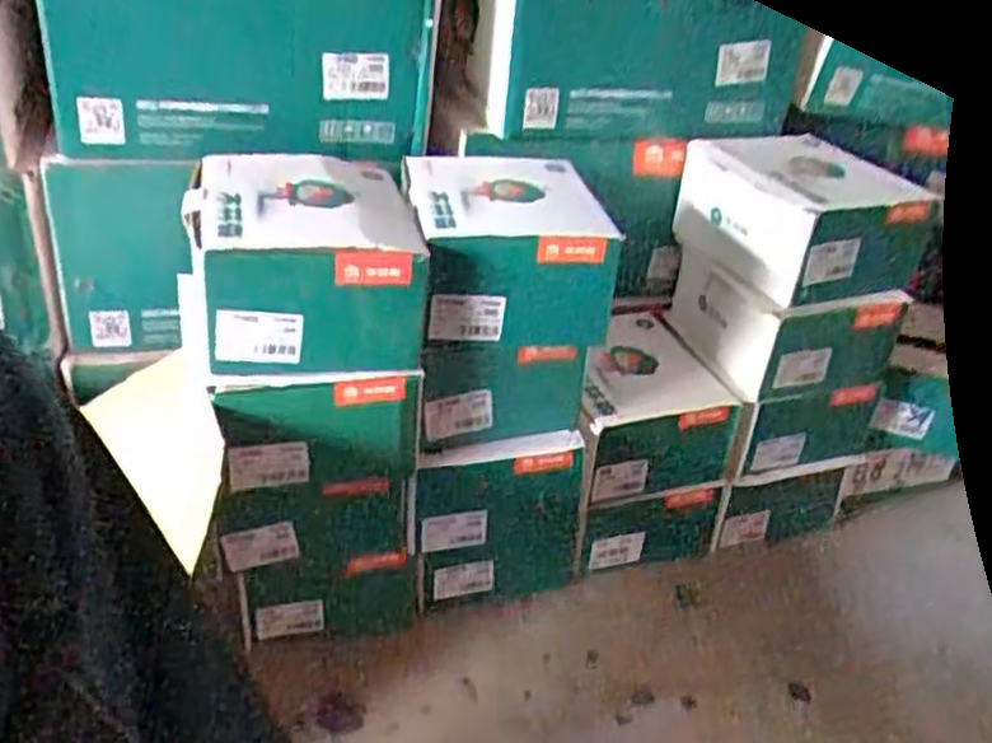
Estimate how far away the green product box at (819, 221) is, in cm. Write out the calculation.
Edge pixels: (683, 166), (915, 274)
True size ≈ 27.1 cm
Apparent size = √((915 − 683)² + (274 − 166)²) = 256 px
Focal length ≈ 880 px
Depth = focal length × true size ÷ apparent size = 880 × 27.1 ÷ 256 = 93.2 cm
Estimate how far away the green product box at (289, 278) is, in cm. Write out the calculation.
Edge pixels: (191, 265), (429, 265)
True size ≈ 19.1 cm
Apparent size = 429 − 191 = 238 px
Depth = focal length × true size ÷ apparent size = 880 × 19.1 ÷ 238 = 70.6 cm
